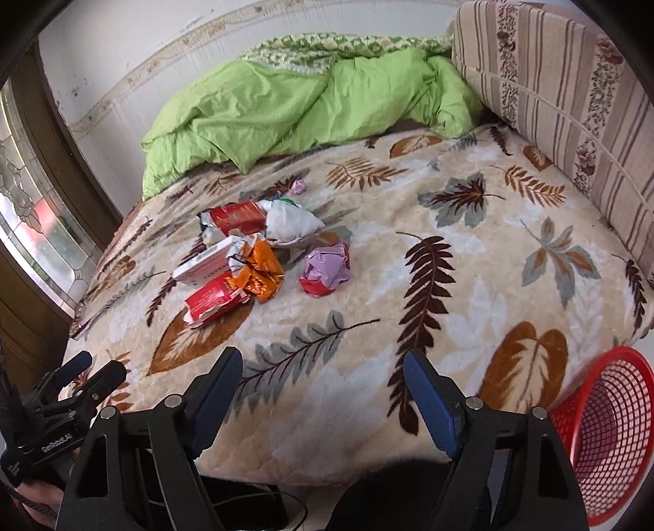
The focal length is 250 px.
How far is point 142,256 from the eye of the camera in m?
0.466

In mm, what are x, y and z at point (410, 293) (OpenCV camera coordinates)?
(93, 13, 254)

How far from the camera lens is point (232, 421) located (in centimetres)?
21.1

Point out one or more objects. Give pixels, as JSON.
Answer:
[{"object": "leaded stained-glass window", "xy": [29, 229]}]

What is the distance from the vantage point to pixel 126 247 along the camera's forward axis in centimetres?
54.0

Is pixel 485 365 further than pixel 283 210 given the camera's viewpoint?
No

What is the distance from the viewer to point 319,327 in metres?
0.256

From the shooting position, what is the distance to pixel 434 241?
11.56 inches

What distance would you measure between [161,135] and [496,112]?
998 mm

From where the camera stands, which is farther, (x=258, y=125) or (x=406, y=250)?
(x=258, y=125)

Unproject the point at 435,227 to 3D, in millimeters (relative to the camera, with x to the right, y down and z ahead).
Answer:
(154, -74, 310)

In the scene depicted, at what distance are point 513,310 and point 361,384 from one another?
174 mm

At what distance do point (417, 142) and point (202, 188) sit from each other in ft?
1.853

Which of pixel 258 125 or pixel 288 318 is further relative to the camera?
pixel 258 125

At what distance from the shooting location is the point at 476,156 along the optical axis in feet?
1.338

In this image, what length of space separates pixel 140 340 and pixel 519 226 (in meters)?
0.583

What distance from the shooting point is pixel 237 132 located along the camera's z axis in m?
0.535

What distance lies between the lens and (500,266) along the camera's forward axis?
240 millimetres
